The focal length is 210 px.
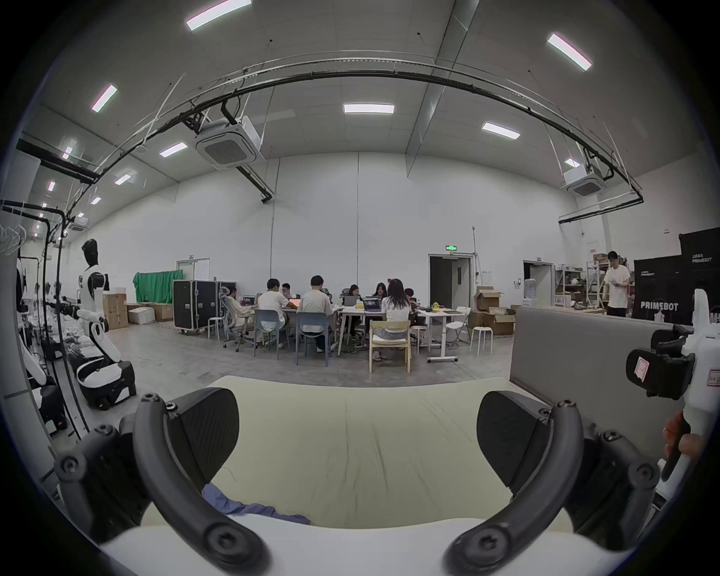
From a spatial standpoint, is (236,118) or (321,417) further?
(236,118)

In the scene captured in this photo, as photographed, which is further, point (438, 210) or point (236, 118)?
point (438, 210)

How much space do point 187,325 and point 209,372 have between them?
8.635 feet

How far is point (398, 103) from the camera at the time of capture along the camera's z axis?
3.82 meters

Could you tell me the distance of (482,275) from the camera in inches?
241.60

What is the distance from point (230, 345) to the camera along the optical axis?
3.65m

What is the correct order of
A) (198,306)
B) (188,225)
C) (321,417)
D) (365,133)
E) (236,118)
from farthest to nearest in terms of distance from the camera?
(188,225) → (365,133) → (198,306) → (236,118) → (321,417)

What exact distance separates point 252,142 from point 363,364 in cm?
388.1

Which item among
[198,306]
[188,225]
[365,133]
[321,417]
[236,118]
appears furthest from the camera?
[188,225]

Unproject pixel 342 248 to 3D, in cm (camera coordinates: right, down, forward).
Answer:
(-50.4, -117.8, 608.8)

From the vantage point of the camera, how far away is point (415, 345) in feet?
13.20

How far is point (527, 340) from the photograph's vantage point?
40.45 inches

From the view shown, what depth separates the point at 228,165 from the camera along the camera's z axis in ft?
9.72

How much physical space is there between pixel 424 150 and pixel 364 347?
6242mm

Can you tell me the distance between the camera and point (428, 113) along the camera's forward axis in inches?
133.24

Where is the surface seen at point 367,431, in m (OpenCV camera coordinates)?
(0.032, 0.628, 0.806)

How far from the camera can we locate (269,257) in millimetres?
6075

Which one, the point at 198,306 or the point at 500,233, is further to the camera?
the point at 500,233

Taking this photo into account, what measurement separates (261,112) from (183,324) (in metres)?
5.60

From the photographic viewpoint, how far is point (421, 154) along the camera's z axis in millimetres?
6088

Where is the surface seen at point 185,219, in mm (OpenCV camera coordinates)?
(-6595, -2631, 6024)

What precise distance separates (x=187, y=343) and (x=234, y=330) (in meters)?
1.15

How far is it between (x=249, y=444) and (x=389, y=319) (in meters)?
2.35
